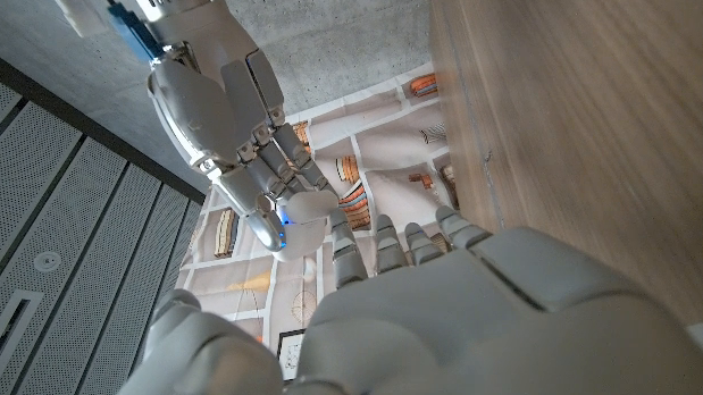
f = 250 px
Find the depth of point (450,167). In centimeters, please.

69.6 centimeters

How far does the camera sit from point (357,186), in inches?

30.0 inches

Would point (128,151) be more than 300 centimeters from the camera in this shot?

no

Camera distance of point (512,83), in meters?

0.245 meters

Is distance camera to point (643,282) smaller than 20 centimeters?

yes

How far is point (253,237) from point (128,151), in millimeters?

1071 millimeters

